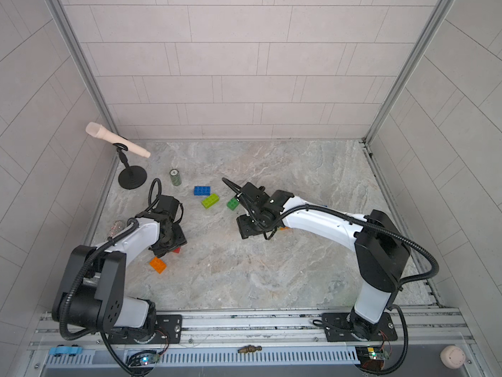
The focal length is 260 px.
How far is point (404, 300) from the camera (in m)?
0.791
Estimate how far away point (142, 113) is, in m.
1.123
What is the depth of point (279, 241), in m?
0.906
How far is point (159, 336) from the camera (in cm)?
71.5
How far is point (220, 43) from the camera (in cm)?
90.9
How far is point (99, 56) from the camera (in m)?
0.929
